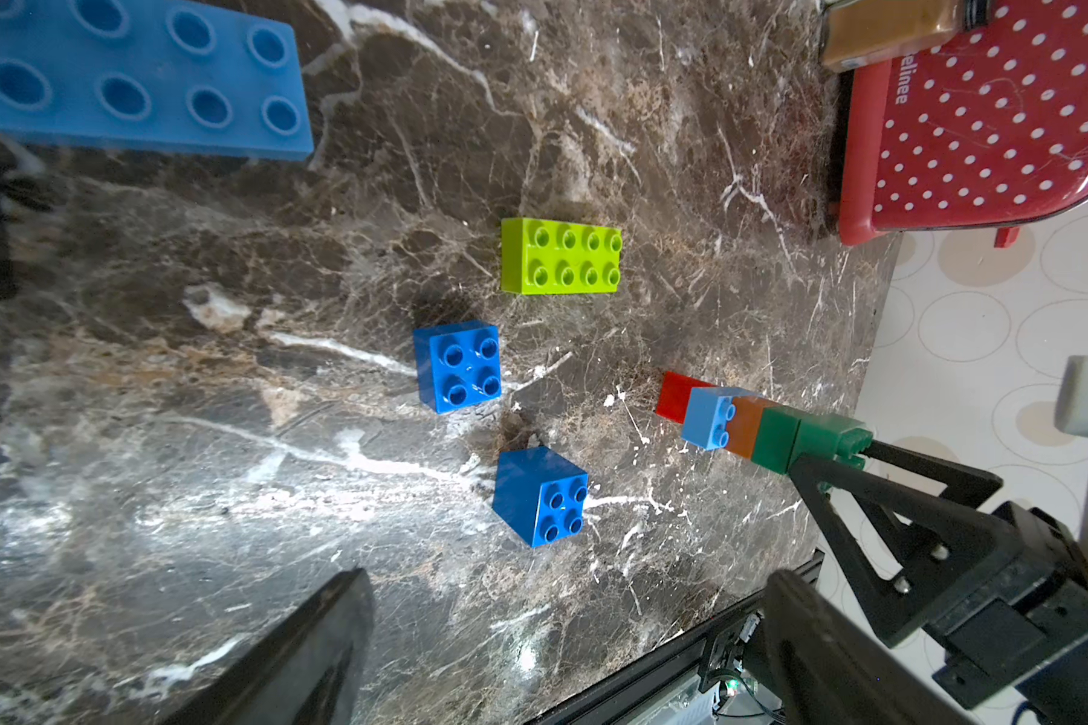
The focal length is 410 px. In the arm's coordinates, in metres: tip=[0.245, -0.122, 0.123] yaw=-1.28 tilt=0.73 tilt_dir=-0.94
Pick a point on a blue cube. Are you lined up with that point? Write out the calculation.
Blue cube: at (457, 351)
Where the gripper would land if it went straight down: (395, 432)
Error right in the picture ≈ 0.021 m
Error up in the picture ≈ 0.035 m
Picture right, in the arm's axes = (cos(yaw), sin(yaw)) = (cos(-1.28), sin(-1.28)) = (0.287, -0.958)
Picture up, in the arm's axes = (-sin(yaw), cos(yaw)) = (0.958, 0.287)
Move = error right × picture right + error up × picture up = 0.021 × (0.287, -0.958) + 0.035 × (0.958, 0.287) = (0.040, -0.010) m
Target = tip + move = (0.245, -0.122) + (0.040, -0.010) = (0.285, -0.132) m
Distance to move = √(0.040² + (-0.010)²) = 0.041 m
Lined up (within 0.02 m)? 0.041 ≥ 0.02, so no
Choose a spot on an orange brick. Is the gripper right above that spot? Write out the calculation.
Orange brick: at (748, 418)
Where the gripper would land if it went straight down: (395, 432)
Error right in the picture ≈ 0.175 m
Error up in the picture ≈ -0.017 m (measured in the arm's xy plane; from this camera angle, the point appears above the landing spot)
Picture right, in the arm's axes = (cos(yaw), sin(yaw)) = (cos(-1.28), sin(-1.28)) = (0.287, -0.958)
Picture up, in the arm's axes = (-sin(yaw), cos(yaw)) = (0.958, 0.287)
Move = error right × picture right + error up × picture up = 0.175 × (0.287, -0.958) + (-0.017) × (0.958, 0.287) = (0.034, -0.173) m
Target = tip + move = (0.245, -0.122) + (0.034, -0.173) = (0.279, -0.295) m
Distance to move = √(0.034² + (-0.173)²) = 0.176 m
Lined up (within 0.02 m)? 0.176 ≥ 0.02, so no
